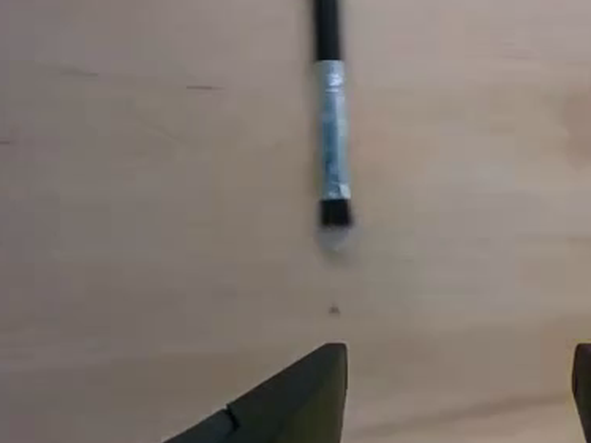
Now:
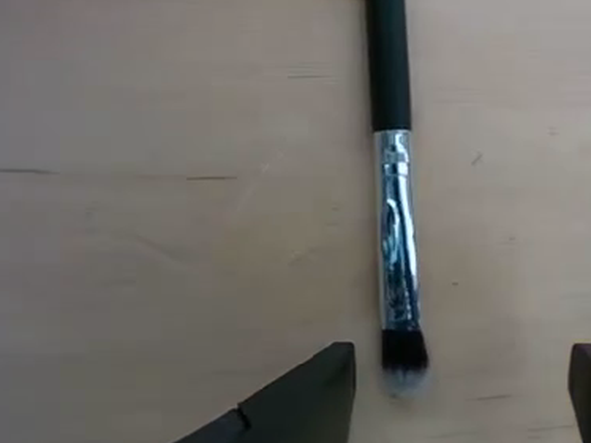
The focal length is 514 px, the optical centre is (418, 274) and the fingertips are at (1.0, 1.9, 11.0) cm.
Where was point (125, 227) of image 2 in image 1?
[147, 117]
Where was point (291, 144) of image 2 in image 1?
[260, 68]
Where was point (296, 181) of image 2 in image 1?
[262, 94]
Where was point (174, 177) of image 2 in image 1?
[180, 86]
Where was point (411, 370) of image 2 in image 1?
[341, 226]
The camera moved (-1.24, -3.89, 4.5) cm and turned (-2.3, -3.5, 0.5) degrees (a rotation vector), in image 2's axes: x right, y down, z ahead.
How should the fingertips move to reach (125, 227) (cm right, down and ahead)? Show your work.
Match in image 1: (147, 117)
Lens distortion: small
With the camera's turn undone = (147, 117) rotated by (2.3, 3.5, -0.5) degrees = (181, 101)
Parallax in y = 101 - 227 = -126 px
Pixels from centre = 101 - 274 = -173 px
Depth = (focal length * move down - pixels from centre * move ahead) / parallax = (514 * (-3.89) - (-173) * 4.5) / (-126) = (-1999.46 - (-778.5)) / (-126) = -1220.96 / (-126) = 9.7 cm
Right of the camera = (x - centre x) * depth / focal length = (125 - 418) * 9.7 / 514 = -5.5 cm
Down from the camera = (y - centre y) * depth / focal length = (227 - 274) * 9.7 / 514 = -0.9 cm
From the fingertips = (right, down, depth) - fingertips = (-5.5, -0.9, 9.7) - (1.0, 1.9, 11.0) = (-6.5, -2.8, -1.3) cm
Between the fingers? no
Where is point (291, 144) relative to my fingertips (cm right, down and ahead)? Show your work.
Match in image 1: (260, 68)
Lens distortion: small
With the camera's turn undone = (260, 68) rotated by (2.3, 3.5, -0.5) degrees = (290, 49)
Parallax in y = 49 - 144 = -95 px
Pixels from centre = 49 - 274 = -225 px
Depth = (focal length * move down - pixels from centre * move ahead) / parallax = (514 * (-3.89) - (-225) * 4.5) / (-95) = (-1999.46 - (-1012.5)) / (-95) = -986.96 / (-95) = 10.4 cm
Right of the camera = (x - centre x) * depth / focal length = (291 - 418) * 10.4 / 514 = -2.6 cm
Down from the camera = (y - centre y) * depth / focal length = (144 - 274) * 10.4 / 514 = -2.6 cm
From the fingertips = (right, down, depth) - fingertips = (-2.6, -2.6, 10.4) - (1.0, 1.9, 11.0) = (-3.6, -4.5, -0.6) cm
Between the fingers? no
